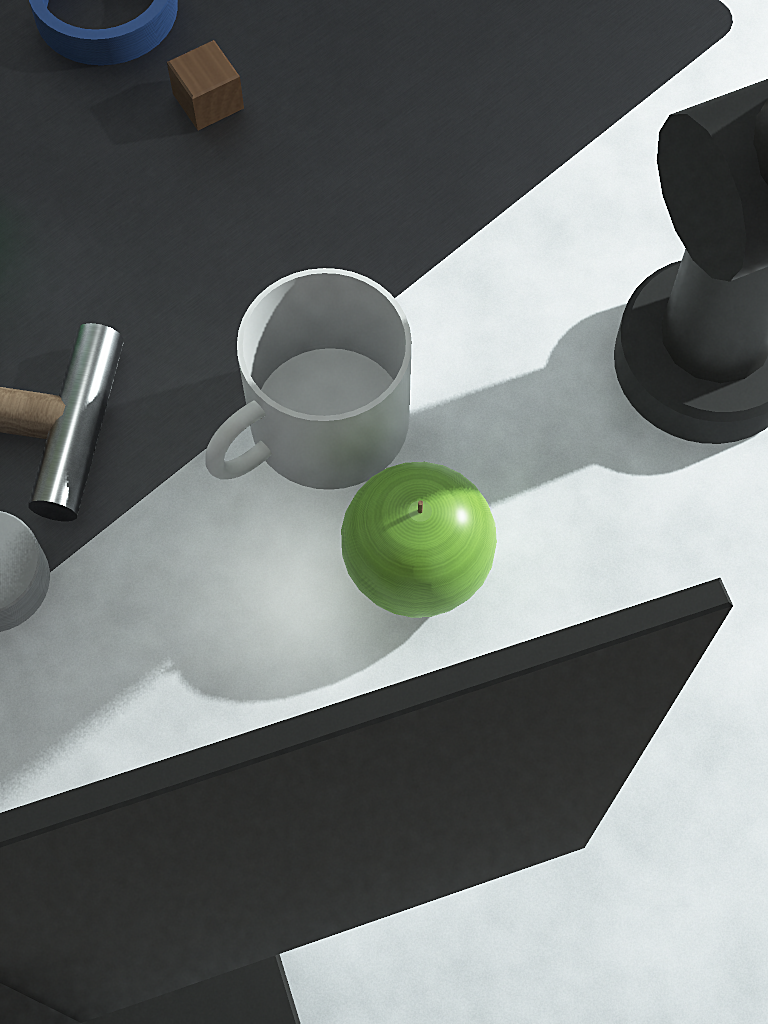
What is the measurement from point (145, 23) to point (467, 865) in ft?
1.92

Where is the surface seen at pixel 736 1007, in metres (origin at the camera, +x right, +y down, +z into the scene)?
(0.170, 0.239, 0.737)

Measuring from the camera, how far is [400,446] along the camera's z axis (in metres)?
0.85

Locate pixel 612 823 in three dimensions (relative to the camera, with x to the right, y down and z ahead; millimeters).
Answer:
(115, 157, 773)

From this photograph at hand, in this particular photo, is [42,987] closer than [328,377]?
Yes

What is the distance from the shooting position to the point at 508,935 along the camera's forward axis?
751 mm

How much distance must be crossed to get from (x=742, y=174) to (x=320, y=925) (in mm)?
363

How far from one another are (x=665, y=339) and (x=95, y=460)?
32.2cm

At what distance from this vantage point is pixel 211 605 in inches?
32.25

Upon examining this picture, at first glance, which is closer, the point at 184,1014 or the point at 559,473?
the point at 184,1014

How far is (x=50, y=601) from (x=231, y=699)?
113mm

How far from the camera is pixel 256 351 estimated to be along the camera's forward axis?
0.83 m

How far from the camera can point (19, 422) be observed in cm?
83.8

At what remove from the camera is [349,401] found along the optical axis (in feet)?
2.83

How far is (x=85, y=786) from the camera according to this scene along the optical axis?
0.36 meters

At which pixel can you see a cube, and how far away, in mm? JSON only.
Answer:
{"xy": [205, 85], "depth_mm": 915}

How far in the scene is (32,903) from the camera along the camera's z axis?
418mm

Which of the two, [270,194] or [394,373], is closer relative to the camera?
[394,373]
